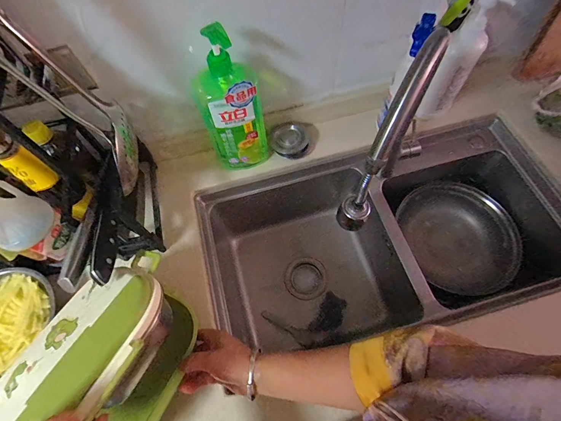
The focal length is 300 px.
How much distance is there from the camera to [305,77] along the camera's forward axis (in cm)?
60.9

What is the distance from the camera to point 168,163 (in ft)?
2.189

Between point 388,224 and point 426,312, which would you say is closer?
point 426,312

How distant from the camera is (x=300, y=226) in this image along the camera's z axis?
0.835 metres

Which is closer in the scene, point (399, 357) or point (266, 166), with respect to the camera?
point (399, 357)

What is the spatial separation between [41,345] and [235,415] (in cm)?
28.7

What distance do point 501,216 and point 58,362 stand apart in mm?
891

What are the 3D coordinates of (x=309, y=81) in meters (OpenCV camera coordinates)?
(0.060, -0.262, 0.614)

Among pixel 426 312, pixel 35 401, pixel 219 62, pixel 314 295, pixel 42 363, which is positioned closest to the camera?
pixel 35 401

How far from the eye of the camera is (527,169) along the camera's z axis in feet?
2.190

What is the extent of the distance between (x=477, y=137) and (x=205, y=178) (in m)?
0.638

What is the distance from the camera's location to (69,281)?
0.373 metres

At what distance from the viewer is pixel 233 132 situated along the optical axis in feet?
1.808

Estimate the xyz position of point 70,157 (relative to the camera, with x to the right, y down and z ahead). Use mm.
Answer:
(-349, -87, 502)

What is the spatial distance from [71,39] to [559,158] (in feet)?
3.124

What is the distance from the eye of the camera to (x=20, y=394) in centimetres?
34.4

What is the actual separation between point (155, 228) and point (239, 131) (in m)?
0.244

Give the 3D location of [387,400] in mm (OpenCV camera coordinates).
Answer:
(114, 202, 322)

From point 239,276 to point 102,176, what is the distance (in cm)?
38.6

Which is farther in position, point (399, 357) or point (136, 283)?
point (136, 283)

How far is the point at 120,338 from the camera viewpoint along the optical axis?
0.377 m

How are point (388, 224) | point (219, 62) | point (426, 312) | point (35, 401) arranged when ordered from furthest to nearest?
point (388, 224)
point (426, 312)
point (219, 62)
point (35, 401)

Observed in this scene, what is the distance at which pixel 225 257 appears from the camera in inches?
30.73
